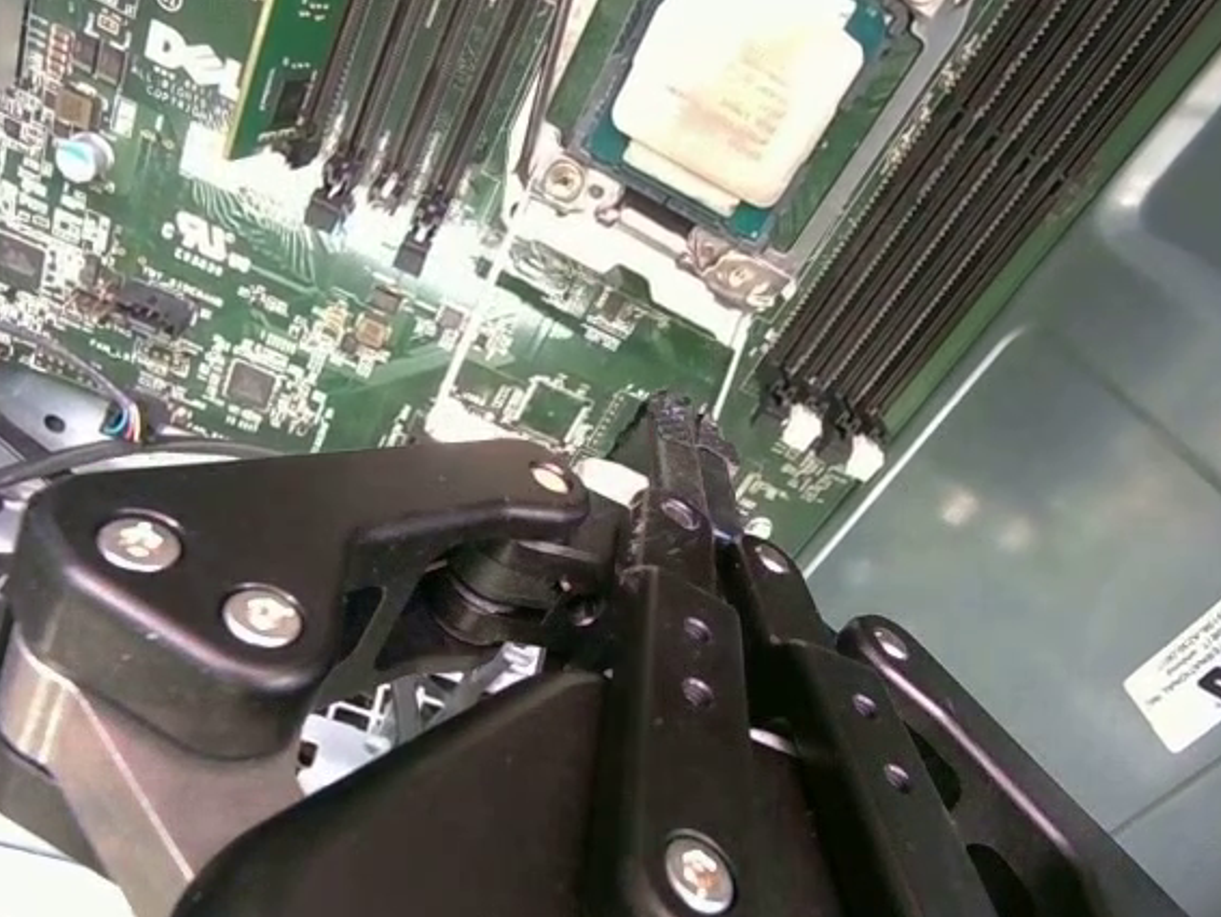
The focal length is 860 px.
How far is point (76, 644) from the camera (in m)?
0.065
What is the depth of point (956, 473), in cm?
21.5
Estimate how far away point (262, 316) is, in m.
0.213
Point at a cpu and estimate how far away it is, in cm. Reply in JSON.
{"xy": [745, 89], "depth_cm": 17.9}
